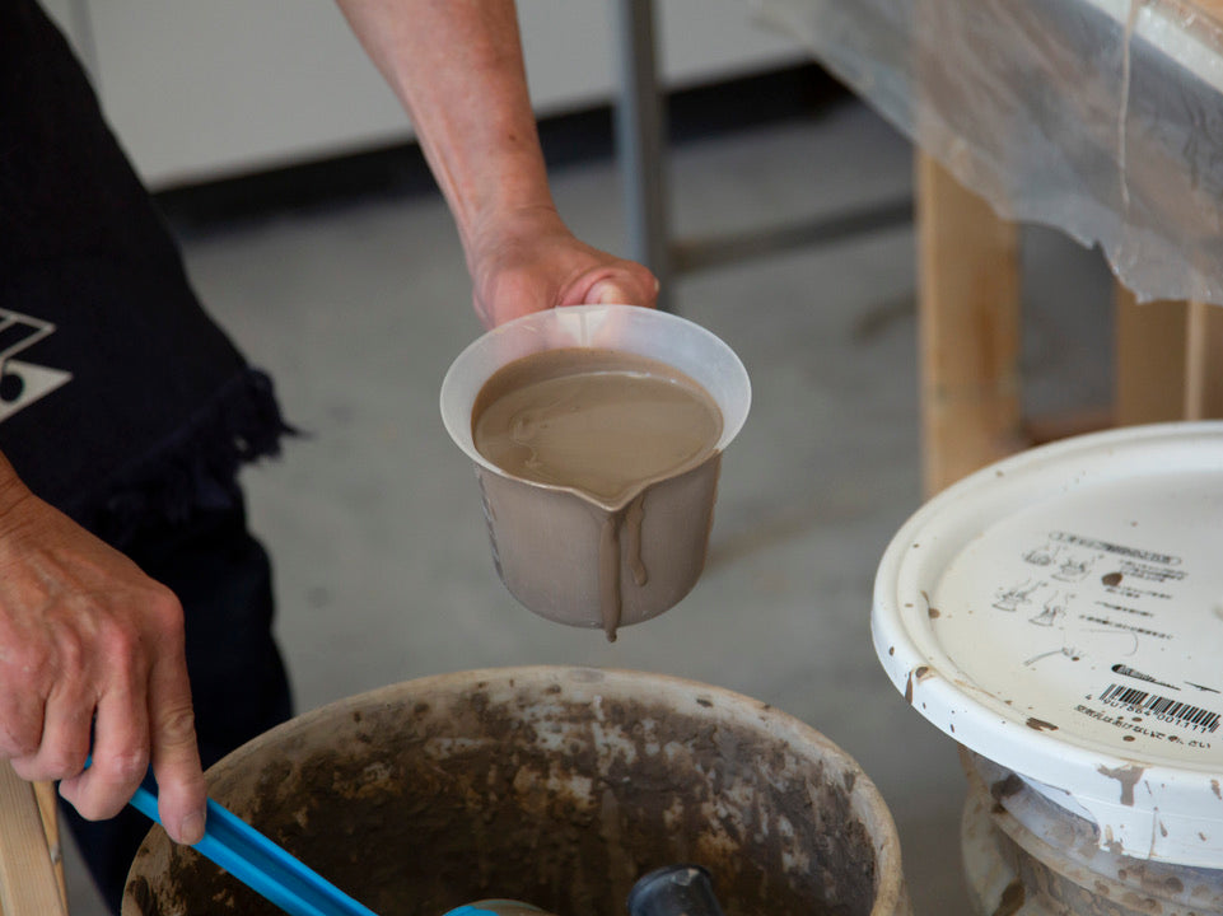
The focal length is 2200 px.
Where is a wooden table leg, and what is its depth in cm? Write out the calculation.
Pixel: (966, 332)
Opposite edges: (933, 160), (969, 472)
Size in the image = √((969 − 933)² + (472 − 160)²) = 314 px
True size ≈ 38.0 cm
Depth = focal length × true size / size in the image = 2200 × 38.0 / 314 = 266.2 cm
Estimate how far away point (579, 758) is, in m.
1.741
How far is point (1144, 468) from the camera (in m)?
1.776
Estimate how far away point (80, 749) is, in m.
1.412
